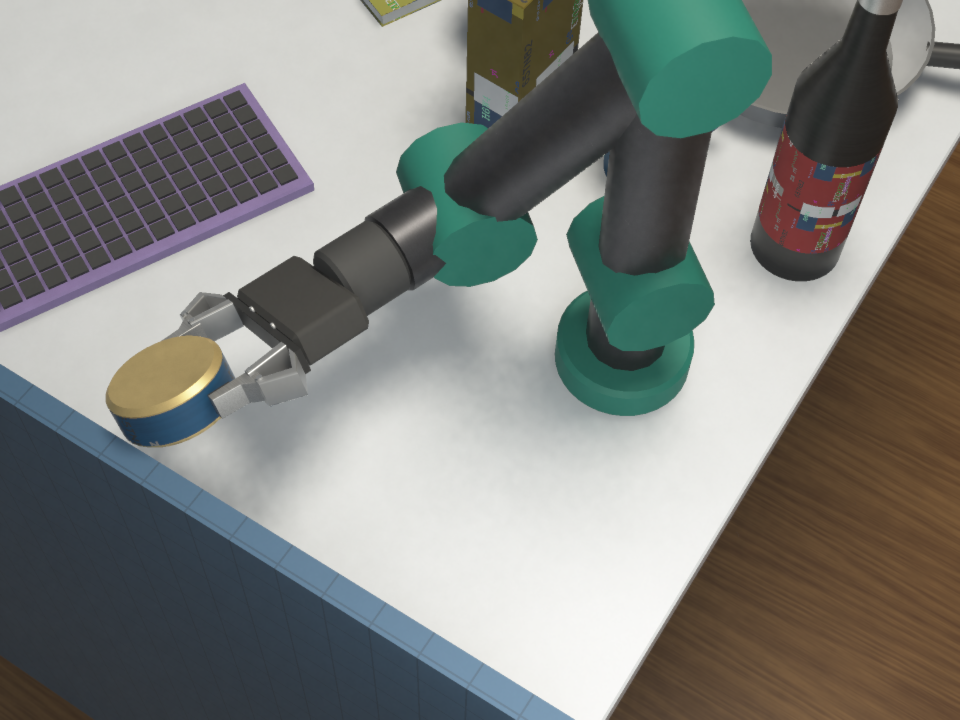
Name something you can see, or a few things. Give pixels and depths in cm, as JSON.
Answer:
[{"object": "can", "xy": [168, 391], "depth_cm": 99.0}]

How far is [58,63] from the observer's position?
134.3 centimetres

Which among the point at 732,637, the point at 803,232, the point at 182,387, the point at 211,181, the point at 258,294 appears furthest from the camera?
the point at 732,637

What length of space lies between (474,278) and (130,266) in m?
0.30

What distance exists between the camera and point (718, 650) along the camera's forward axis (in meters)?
1.99

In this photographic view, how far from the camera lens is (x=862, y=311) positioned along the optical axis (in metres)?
2.28

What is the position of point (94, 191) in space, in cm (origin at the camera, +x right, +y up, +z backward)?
(-32.2, 14.1, -124.8)

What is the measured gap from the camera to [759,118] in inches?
51.61

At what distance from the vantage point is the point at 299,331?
3.302 feet

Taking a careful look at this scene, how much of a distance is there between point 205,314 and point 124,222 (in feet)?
0.68

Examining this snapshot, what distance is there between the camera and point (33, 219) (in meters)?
1.24

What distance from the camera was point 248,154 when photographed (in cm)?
127.2

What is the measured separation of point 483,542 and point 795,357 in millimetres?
300

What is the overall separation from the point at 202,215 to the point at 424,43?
0.28 meters

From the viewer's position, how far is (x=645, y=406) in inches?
45.39

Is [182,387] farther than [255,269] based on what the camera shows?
No

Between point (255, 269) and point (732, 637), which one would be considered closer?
point (255, 269)

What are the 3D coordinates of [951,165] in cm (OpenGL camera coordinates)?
(76.8, 31.7, -243.1)
